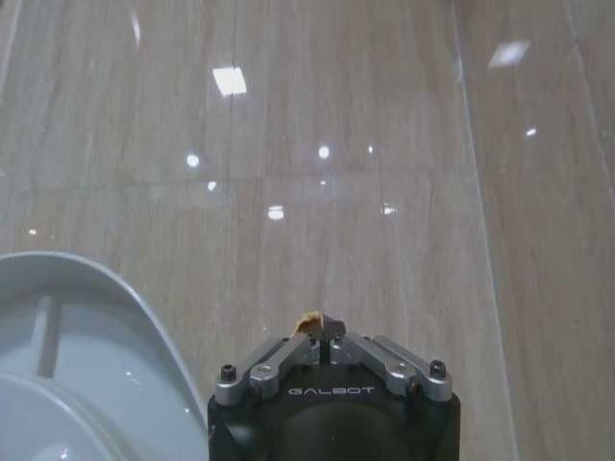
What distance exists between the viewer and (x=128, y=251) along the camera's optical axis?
60.7 centimetres

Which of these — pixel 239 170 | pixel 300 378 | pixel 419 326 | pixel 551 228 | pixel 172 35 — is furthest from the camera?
pixel 172 35

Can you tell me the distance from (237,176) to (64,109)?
16.88 inches

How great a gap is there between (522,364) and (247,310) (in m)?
0.46

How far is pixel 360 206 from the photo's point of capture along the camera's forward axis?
1.954ft

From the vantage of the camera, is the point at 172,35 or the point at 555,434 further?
the point at 172,35

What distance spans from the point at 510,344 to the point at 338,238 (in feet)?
1.04

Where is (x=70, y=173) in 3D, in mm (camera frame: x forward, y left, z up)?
(652, 513, 99)

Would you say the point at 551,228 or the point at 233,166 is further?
the point at 233,166

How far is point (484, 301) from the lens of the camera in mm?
550

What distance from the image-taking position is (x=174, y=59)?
27.18 inches

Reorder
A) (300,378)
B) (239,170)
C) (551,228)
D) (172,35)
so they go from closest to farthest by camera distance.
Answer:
(300,378) → (551,228) → (239,170) → (172,35)

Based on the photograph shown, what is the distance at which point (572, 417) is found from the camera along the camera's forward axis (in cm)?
38.0

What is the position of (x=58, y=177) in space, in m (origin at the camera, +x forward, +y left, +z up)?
(0.652, 0.540, 0.093)

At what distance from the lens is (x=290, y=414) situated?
0.12 metres

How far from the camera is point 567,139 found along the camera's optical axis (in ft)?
1.25

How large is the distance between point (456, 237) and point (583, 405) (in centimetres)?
26.4

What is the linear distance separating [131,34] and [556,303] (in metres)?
0.91

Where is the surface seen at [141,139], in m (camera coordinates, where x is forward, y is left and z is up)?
(0.655, 0.360, 0.153)

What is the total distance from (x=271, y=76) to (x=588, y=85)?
0.53 meters

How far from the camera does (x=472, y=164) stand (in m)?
0.60

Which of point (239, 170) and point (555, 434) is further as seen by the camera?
point (239, 170)

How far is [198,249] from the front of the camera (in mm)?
599
